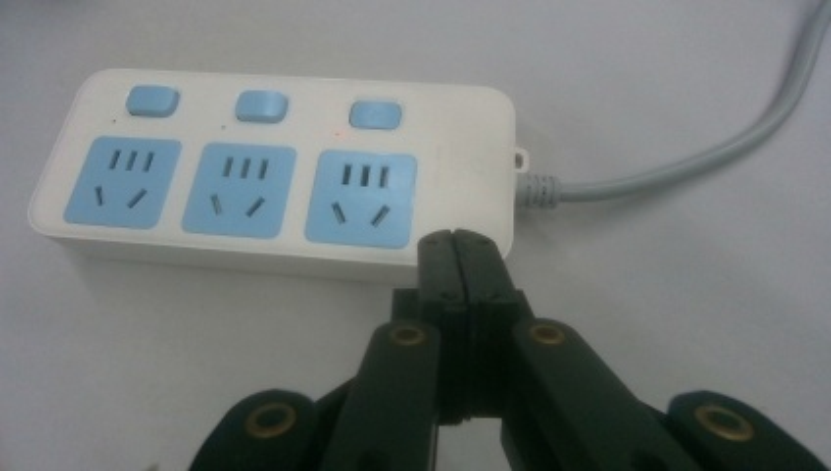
In the real world, how wide is the white power strip? 7.2 centimeters
How long is the white power strip in actual size? 16.3 centimeters
